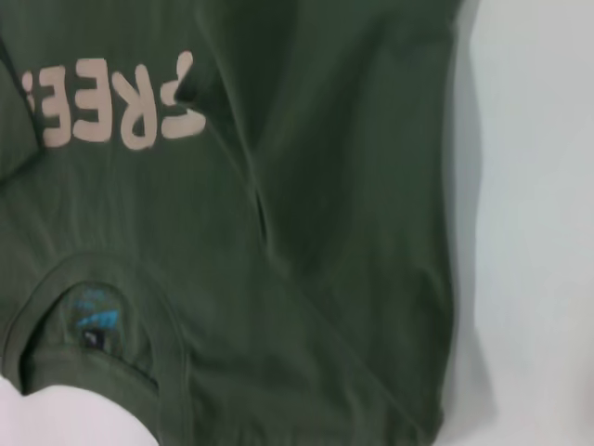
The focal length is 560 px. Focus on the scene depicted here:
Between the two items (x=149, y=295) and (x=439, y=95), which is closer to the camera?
(x=439, y=95)

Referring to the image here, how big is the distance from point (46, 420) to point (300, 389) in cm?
22.2

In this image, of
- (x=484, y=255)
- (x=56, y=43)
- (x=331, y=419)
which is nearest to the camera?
(x=484, y=255)

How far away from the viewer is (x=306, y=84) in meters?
0.274

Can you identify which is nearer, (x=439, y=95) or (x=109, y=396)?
(x=439, y=95)

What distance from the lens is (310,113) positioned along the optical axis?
0.272 meters

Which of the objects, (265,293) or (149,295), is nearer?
(265,293)

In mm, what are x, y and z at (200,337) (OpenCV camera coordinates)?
(-59, 66, 330)

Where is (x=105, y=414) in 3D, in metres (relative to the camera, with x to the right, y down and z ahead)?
(-0.130, 0.125, 0.374)

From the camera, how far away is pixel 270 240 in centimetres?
28.1

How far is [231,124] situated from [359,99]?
82 mm

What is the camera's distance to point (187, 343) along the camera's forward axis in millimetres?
335

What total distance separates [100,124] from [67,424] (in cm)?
20.8

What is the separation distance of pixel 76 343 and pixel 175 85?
189 mm

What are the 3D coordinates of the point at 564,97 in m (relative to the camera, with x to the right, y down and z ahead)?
(0.107, -0.052, 0.232)

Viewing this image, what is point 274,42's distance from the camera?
11.05 inches

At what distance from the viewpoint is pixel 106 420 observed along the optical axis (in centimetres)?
37.4

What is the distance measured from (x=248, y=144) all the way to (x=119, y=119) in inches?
5.56

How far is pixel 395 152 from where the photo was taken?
0.846 feet

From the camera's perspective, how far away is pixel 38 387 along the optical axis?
411 millimetres

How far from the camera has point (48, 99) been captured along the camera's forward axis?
0.408 m

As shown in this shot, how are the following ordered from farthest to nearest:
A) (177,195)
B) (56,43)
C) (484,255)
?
(56,43)
(177,195)
(484,255)

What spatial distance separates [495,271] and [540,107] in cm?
7.1
